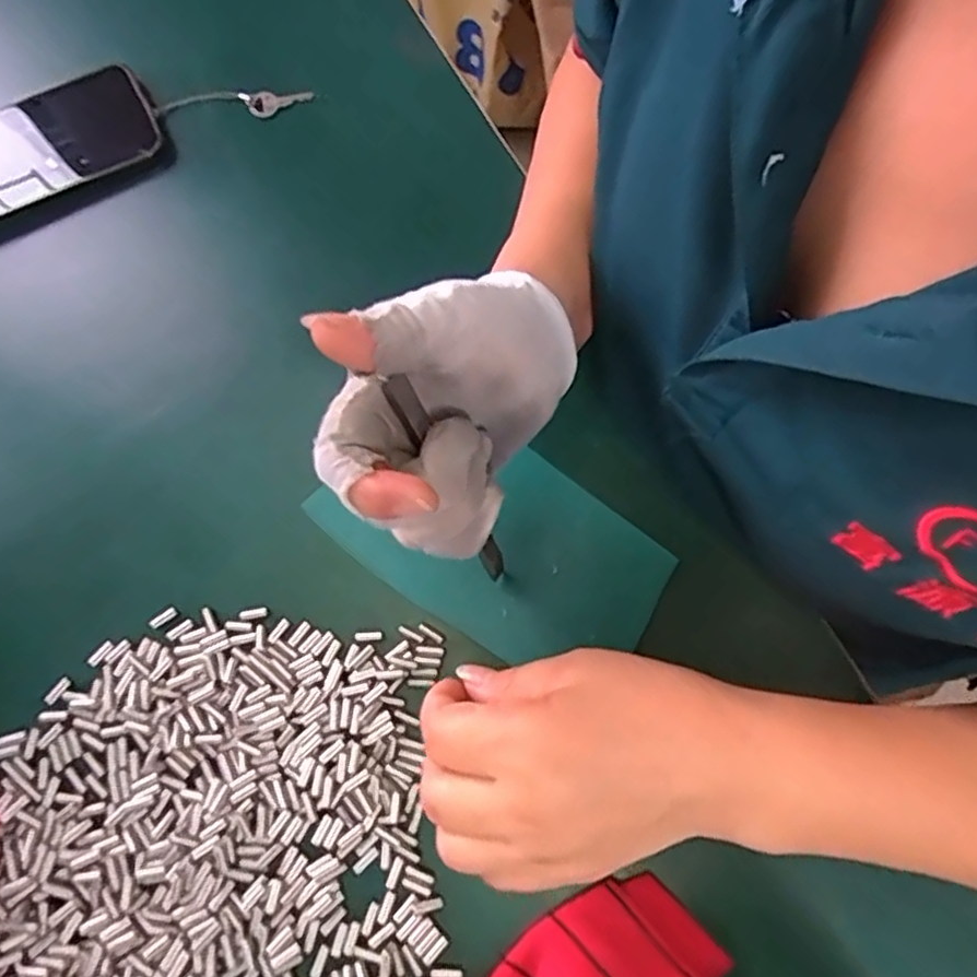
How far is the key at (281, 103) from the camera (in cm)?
45.6
